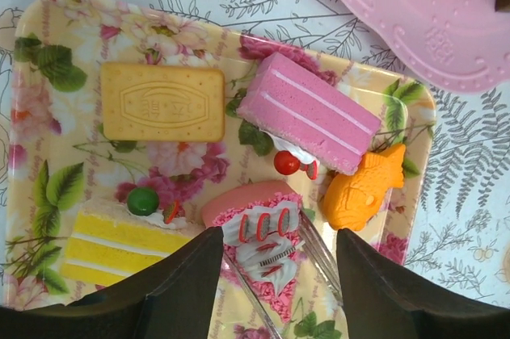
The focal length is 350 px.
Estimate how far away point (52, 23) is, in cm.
14.7
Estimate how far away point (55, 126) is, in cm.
16.1
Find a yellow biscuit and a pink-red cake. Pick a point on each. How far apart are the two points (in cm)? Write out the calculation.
Yellow biscuit: at (163, 100), depth ≈ 16.4 cm
Pink-red cake: at (294, 106), depth ≈ 16.5 cm
Difference in the image plane ≈ 6.2 cm
Depth difference = 16.5 − 16.4 = 0.1 cm
Straight-line distance = √(difference in the image plane² + depth difference²) = √(6.2² + 0.1²) = 6.2 cm
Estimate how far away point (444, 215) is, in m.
0.246
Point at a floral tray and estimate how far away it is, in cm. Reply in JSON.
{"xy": [80, 30], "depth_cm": 15.6}
